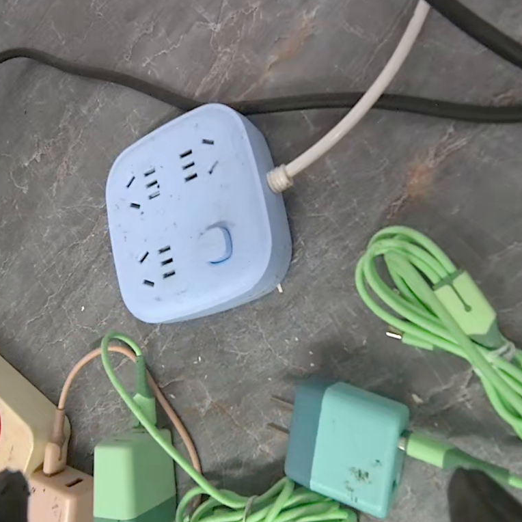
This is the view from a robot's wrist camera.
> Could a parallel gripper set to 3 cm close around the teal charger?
Nope
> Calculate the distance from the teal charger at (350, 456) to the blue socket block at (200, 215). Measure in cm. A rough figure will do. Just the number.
12
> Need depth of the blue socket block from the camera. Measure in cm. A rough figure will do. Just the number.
23
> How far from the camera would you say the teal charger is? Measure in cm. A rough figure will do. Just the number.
19
